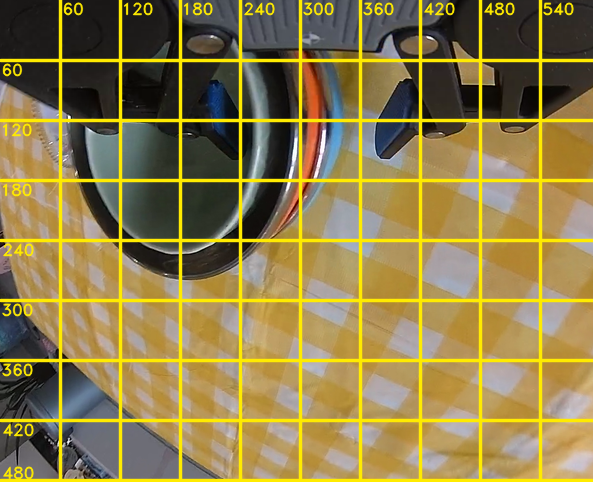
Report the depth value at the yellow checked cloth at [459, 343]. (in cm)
20.1 cm
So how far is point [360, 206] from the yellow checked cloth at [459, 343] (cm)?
10.4 cm
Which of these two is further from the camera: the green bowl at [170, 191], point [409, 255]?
Point [409, 255]
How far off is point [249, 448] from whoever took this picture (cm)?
35.0 cm
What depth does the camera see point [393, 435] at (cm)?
25.3 cm
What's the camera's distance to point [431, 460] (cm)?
24.6 cm
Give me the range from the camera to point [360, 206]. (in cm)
20.0 cm
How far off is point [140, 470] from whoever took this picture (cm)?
127.5 cm
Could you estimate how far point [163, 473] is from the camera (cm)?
129.5 cm
